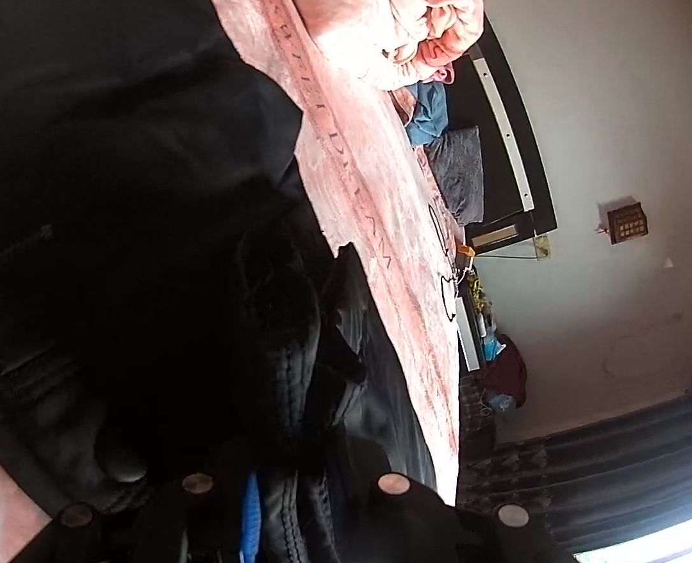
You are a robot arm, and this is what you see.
nearer the camera? the spot at (510, 379) or the spot at (270, 65)
(a) the spot at (510, 379)
(b) the spot at (270, 65)
=> b
how far between the spot at (270, 65) and the spot at (1, 198)
(a) 8 inches
(b) 14 inches
=> b
how far away is the spot at (510, 379) from the spot at (330, 133)
(a) 79 inches
(b) 40 inches
(c) 10 inches
(d) 21 inches
=> a
Depth of the spot at (546, 313) from the viewer?
(a) 155 inches
(b) 26 inches
(c) 47 inches
(d) 86 inches
=> d
How far is the spot at (140, 83) to the spot at (546, 313)?
(a) 56 inches
(b) 96 inches
(c) 162 inches
=> b
Out of the spot at (140, 83) and the spot at (1, 198), which one is the farther away?
(a) the spot at (1, 198)
(b) the spot at (140, 83)
=> b
Which one is closer up, the spot at (330, 133) or the spot at (516, 395)?
(a) the spot at (330, 133)
(b) the spot at (516, 395)
=> a
